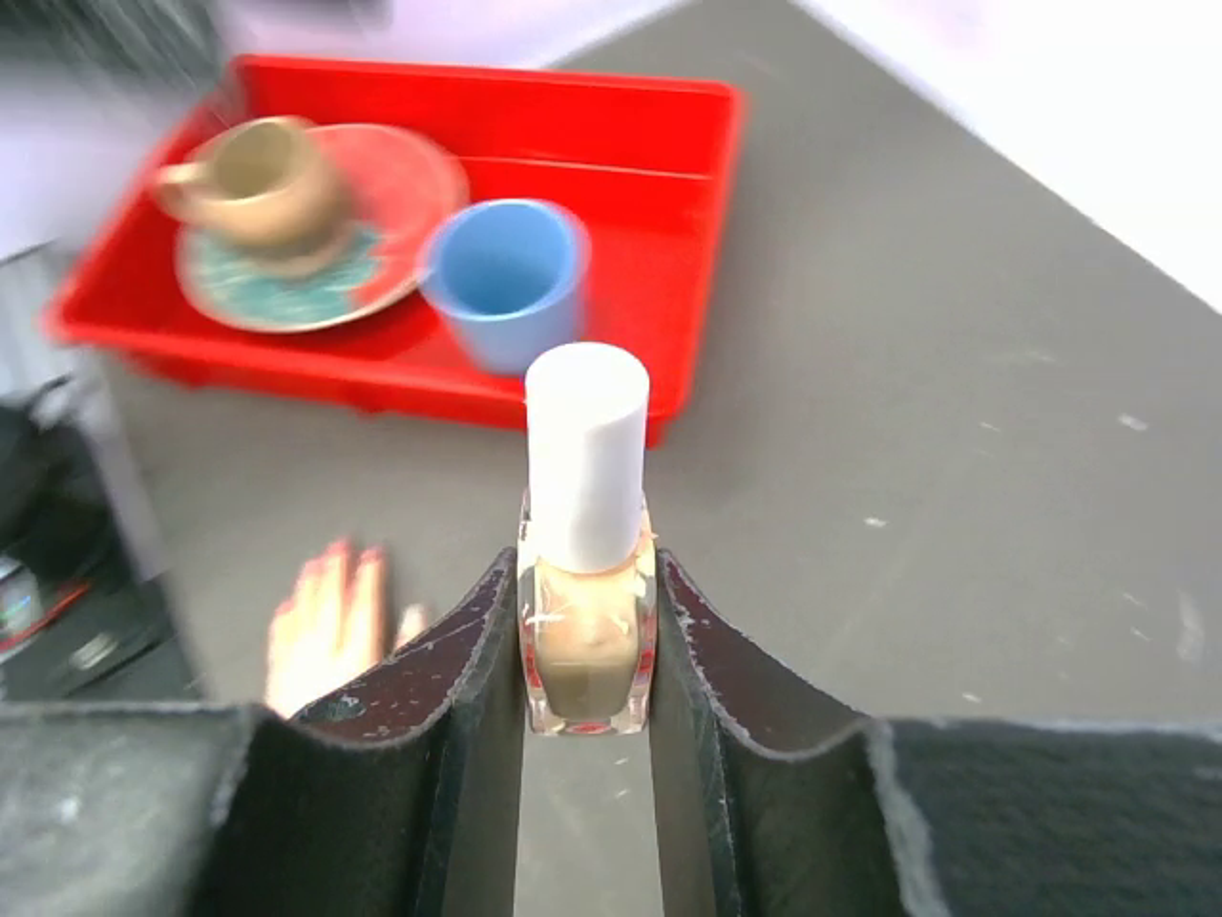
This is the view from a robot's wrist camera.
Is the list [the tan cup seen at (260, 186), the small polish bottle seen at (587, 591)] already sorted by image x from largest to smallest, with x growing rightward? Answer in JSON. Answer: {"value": "no"}
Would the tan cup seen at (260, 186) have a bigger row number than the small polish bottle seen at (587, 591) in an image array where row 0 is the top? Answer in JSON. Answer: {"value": "no"}
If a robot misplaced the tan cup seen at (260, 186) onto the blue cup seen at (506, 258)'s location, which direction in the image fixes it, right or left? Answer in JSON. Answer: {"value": "left"}
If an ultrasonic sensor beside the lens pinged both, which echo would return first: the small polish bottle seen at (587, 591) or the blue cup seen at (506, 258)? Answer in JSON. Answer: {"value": "the small polish bottle"}
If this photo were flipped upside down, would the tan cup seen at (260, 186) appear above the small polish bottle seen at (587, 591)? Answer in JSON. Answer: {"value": "no"}
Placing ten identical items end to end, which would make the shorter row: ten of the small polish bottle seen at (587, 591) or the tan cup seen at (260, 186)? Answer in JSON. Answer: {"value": "the small polish bottle"}
